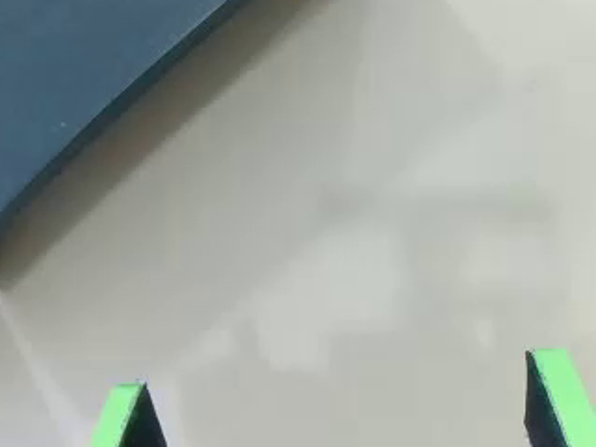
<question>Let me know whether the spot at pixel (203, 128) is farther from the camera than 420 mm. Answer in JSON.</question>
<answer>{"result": false}</answer>
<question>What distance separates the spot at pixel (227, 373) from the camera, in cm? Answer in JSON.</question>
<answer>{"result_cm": 25.5}</answer>
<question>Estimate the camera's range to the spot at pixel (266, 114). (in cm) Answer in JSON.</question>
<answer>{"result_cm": 25.7}</answer>
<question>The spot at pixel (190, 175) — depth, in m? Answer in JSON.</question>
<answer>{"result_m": 0.262}</answer>
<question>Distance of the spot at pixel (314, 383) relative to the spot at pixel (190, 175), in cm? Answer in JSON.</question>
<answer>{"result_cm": 9.3}</answer>
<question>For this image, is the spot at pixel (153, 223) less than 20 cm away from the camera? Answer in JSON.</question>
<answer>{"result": false}</answer>
